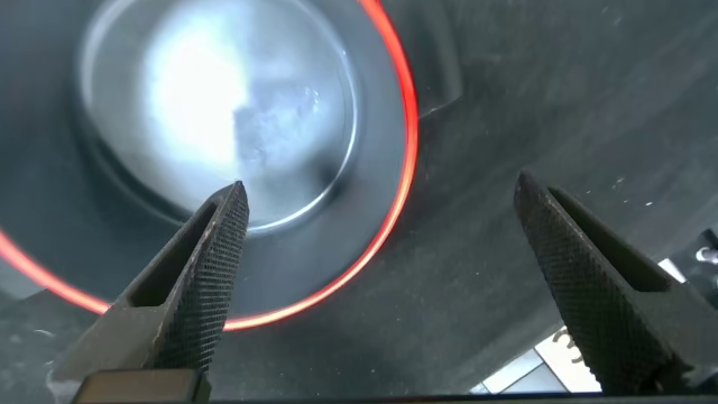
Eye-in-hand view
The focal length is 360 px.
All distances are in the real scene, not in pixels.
The spot at pixel <82, 176> and the spot at pixel <701, 156> are 35.6 centimetres apart.
Of the spot at pixel <601, 310> and the spot at pixel <701, 156>, the one nearer the lens is the spot at pixel <601, 310>.
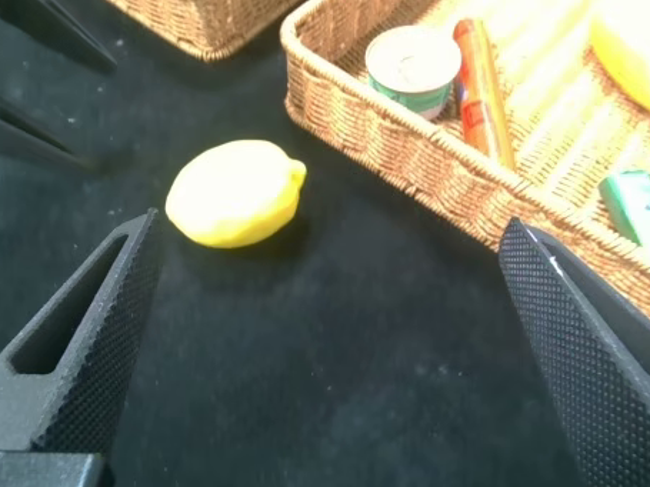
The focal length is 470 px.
The spot at pixel <605, 113> and the spot at pixel <515, 403> are 24.5 centimetres apart.
Of the spot at pixel <605, 113> and the spot at pixel <515, 403>, the one nearer the lens is the spot at pixel <515, 403>.
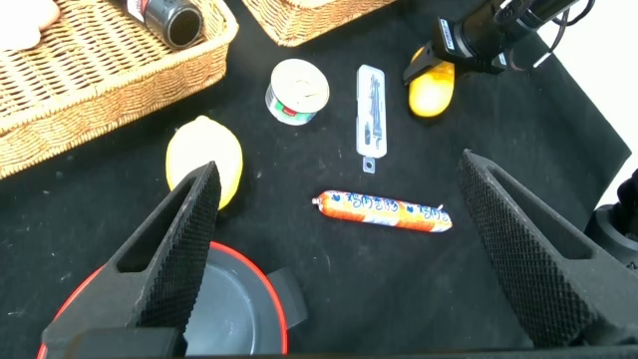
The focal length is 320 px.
The spot at pixel <520, 29> and the spot at pixel <75, 180> are 45.9 centimetres apart.
Of the spot at pixel <75, 180> and the spot at pixel <228, 50>, the one nearer the lens is the spot at pixel <75, 180>.
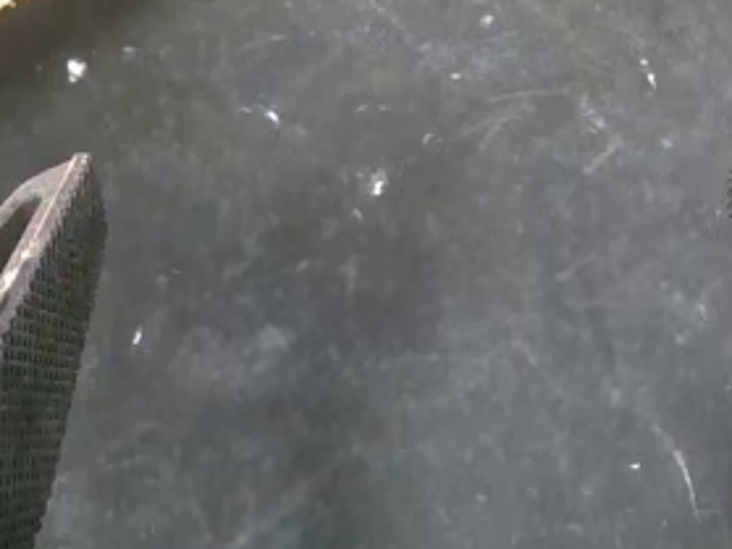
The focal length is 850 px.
The spot at pixel <578, 429> and the spot at pixel <659, 319> are 4.2 centimetres apart.
